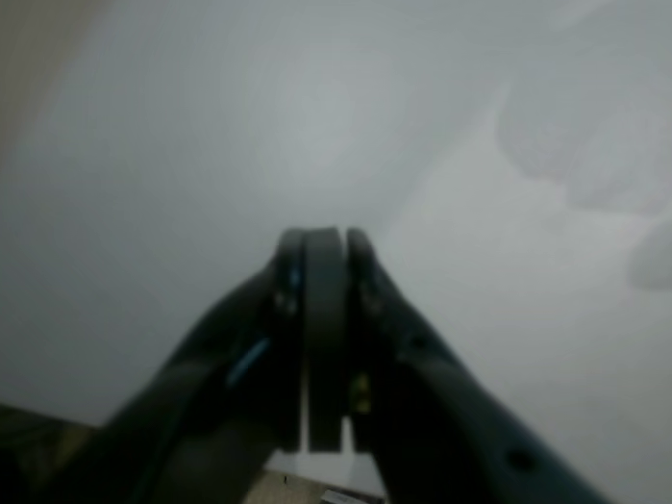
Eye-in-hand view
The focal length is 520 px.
pixel column 146, row 29–pixel column 552, row 339 distance (millimeters): 193
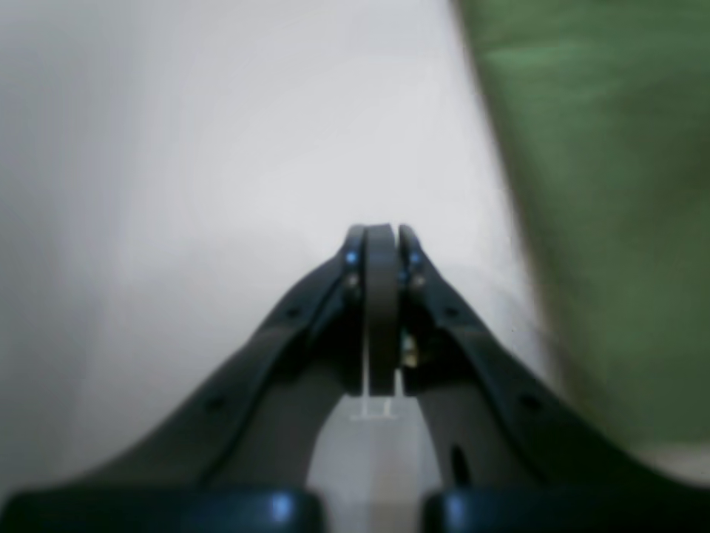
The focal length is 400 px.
pixel column 329, row 61–pixel column 493, row 373 distance (millimeters): 135
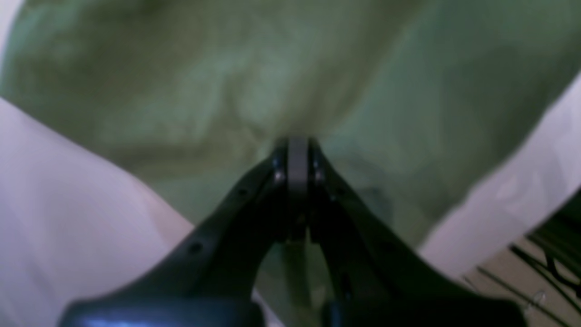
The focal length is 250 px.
pixel column 113, row 37–pixel column 282, row 34 distance (millimeters): 88
